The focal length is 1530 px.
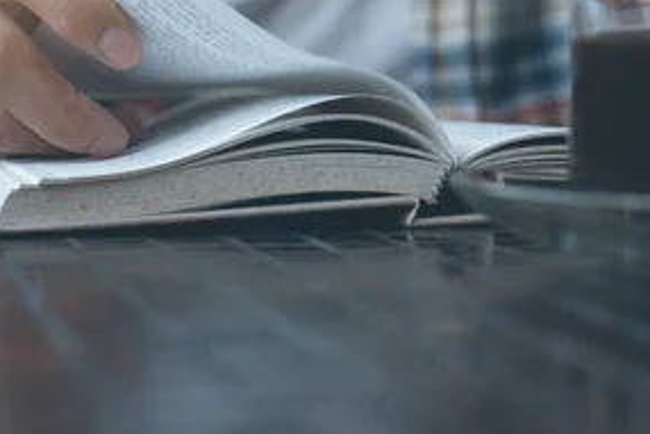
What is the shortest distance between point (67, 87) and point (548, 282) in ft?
0.91

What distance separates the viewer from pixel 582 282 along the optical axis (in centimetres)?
50

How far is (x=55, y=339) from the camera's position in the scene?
0.41 metres

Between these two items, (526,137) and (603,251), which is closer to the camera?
(603,251)

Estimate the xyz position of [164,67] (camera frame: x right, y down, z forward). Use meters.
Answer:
(-0.08, -0.07, 0.72)

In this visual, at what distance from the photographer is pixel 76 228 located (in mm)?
619

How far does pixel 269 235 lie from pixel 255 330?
8.2 inches

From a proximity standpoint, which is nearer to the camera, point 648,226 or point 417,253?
point 648,226

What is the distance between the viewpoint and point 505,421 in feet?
1.05

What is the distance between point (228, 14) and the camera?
0.67m

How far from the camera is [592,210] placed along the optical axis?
0.47 metres

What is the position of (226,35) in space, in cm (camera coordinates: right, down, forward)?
(-4, -8, 68)

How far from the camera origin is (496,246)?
23.3 inches

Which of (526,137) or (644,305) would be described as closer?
(644,305)

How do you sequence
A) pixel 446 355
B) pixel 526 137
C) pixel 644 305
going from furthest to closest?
pixel 526 137, pixel 644 305, pixel 446 355

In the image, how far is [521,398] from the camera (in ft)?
1.12

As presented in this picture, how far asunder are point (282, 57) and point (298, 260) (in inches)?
5.8

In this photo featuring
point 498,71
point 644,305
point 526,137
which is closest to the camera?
point 644,305

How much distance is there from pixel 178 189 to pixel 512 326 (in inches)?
9.2

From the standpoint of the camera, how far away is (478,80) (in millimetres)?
1171

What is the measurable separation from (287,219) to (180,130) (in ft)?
0.30

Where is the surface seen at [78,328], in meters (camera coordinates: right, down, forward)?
(-0.07, 0.03, 0.43)

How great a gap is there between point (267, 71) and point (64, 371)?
1.12ft
